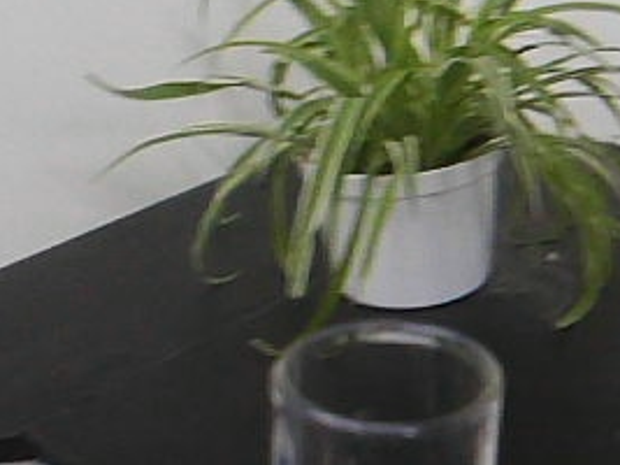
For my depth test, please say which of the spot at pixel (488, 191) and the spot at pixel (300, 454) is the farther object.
The spot at pixel (488, 191).

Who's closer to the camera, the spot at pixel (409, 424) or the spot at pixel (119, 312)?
The spot at pixel (409, 424).

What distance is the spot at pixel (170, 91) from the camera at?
95.0 cm.

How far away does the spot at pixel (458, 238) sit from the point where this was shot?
94.5 cm.

